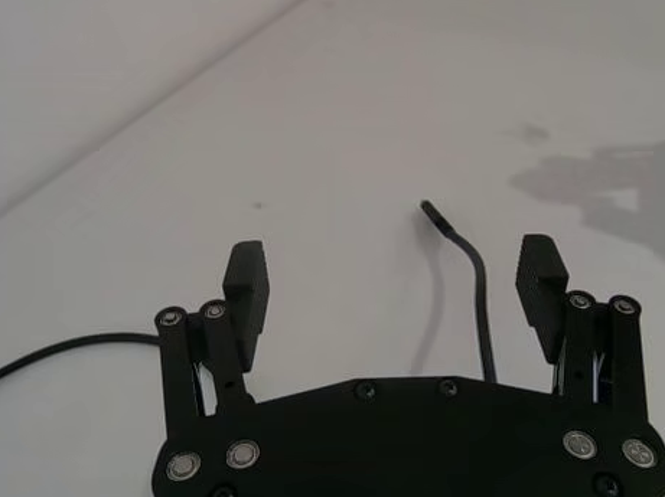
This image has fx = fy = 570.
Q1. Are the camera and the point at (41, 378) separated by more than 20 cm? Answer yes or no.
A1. Yes

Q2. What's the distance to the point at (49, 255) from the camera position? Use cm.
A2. 39.0 cm

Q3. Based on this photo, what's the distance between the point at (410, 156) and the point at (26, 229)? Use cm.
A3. 27.7 cm

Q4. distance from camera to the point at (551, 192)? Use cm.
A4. 36.7 cm

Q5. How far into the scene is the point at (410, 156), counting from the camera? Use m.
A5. 0.425 m

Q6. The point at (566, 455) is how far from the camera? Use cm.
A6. 10.0 cm

